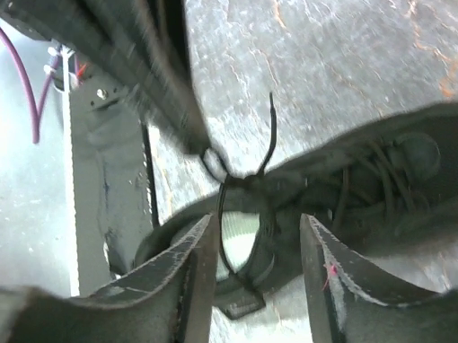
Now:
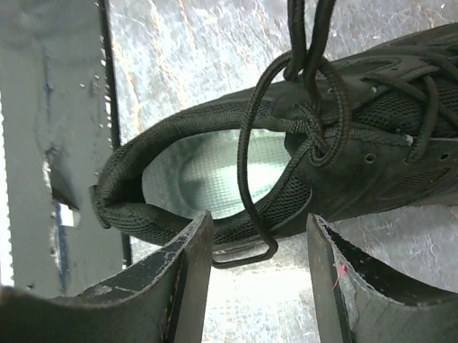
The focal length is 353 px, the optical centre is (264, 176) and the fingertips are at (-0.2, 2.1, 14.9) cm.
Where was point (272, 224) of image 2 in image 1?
[253, 279]
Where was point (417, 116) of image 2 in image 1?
[335, 198]
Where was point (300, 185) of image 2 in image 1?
[265, 251]
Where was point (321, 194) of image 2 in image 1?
[281, 256]
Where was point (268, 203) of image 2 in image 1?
[248, 264]
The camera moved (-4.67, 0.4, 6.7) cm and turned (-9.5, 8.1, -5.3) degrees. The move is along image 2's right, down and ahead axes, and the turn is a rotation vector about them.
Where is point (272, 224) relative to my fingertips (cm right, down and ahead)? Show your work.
Same point in image 1: (253, 279)
Lens distortion: small
With the camera's turn undone = (253, 279) rotated by (9.5, -8.1, 5.3) degrees = (197, 215)
Disparity in x = 197 - 272 = -75 px
Pixels from centre = 197 - 264 = -67 px
Depth = (focal length · move right - pixels from centre · move ahead) / disparity = (353 · (-4.67) - (-67) · 6.7) / (-75) = (-1648.51 - (-448.9)) / (-75) = -1199.61 / (-75) = 16.0 cm
Right of the camera = (x - centre x) · depth / focal length = (272 - 264) · 16.0 / 353 = 0.4 cm
Down from the camera = (y - centre y) · depth / focal length = (224 - 176) · 16.0 / 353 = 2.2 cm
Offset = (right, down, depth) - fingertips = (0.4, 2.2, 16.0) - (-0.2, 2.1, 14.9) = (0.6, 0.1, 1.1) cm
Between the fingers? maybe
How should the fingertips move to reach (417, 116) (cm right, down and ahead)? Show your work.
Same point in image 1: (335, 198)
Lens distortion: small
With the camera's turn undone = (335, 198) rotated by (9.5, -8.1, 5.3) degrees = (285, 144)
Disparity in x = 285 - 417 = -132 px
Pixels from centre = 285 - 264 = 21 px
Depth = (focal length · move right - pixels from centre · move ahead) / disparity = (353 · (-4.67) - 21 · 6.7) / (-132) = (-1648.51 - 140.7) / (-132) = -1789.21 / (-132) = 13.6 cm
Right of the camera = (x - centre x) · depth / focal length = (417 - 264) · 13.6 / 353 = 5.9 cm
Down from the camera = (y - centre y) · depth / focal length = (116 - 176) · 13.6 / 353 = -2.3 cm
Offset = (right, down, depth) - fingertips = (5.9, -2.3, 13.6) - (-0.2, 2.1, 14.9) = (6.1, -4.4, -1.3) cm
Between the fingers? no
